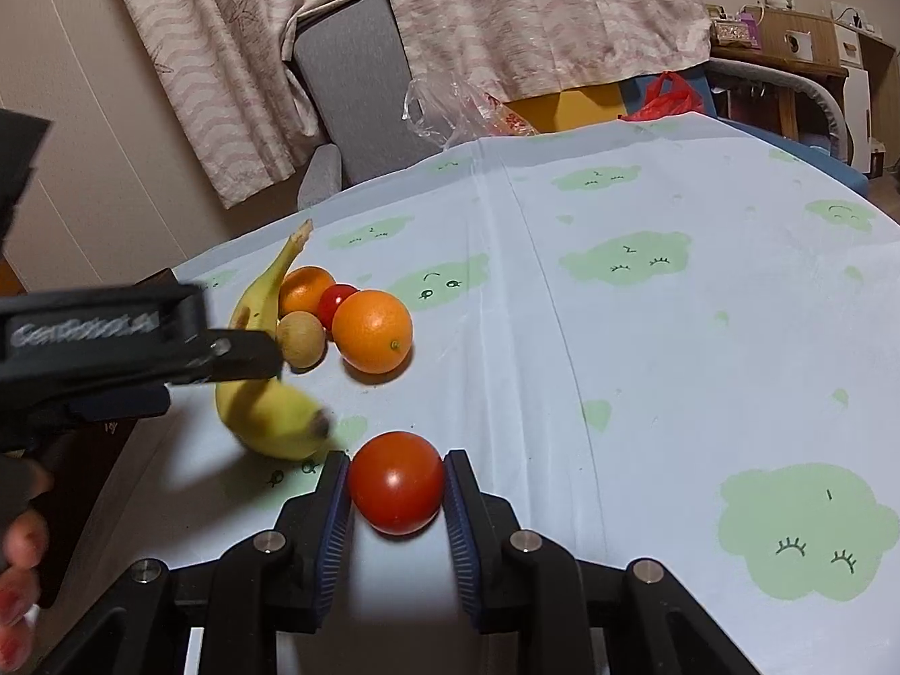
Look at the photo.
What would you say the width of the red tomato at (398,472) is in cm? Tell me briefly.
Side to side, the width of the red tomato at (398,472) is about 2.9 centimeters.
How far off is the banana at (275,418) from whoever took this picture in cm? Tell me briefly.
The camera is separated from the banana at (275,418) by 14.2 centimeters.
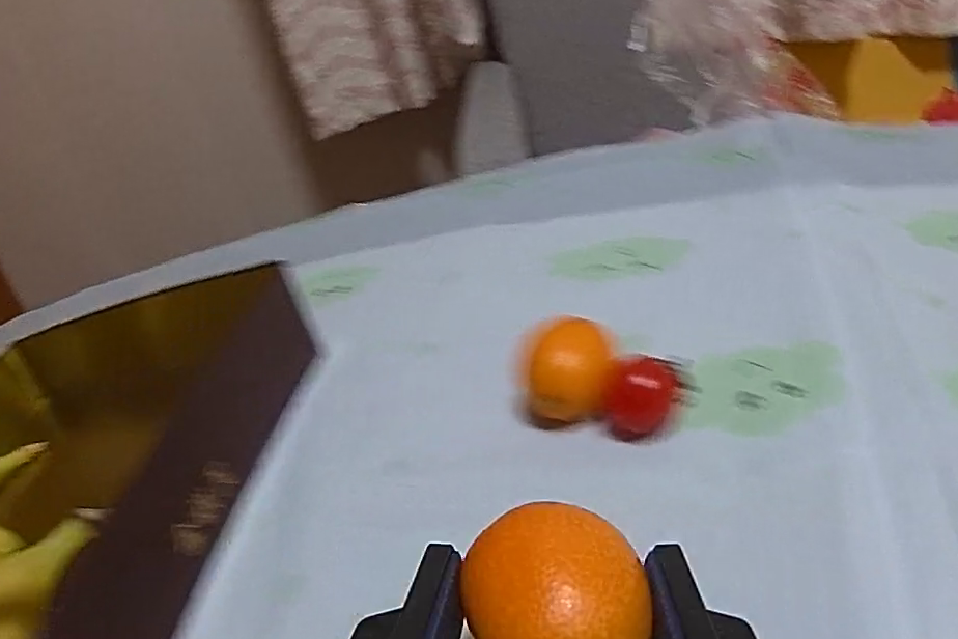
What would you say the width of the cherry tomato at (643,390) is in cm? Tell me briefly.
Side to side, the width of the cherry tomato at (643,390) is about 2.3 centimeters.
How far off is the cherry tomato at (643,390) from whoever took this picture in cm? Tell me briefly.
The camera is separated from the cherry tomato at (643,390) by 20.8 centimeters.
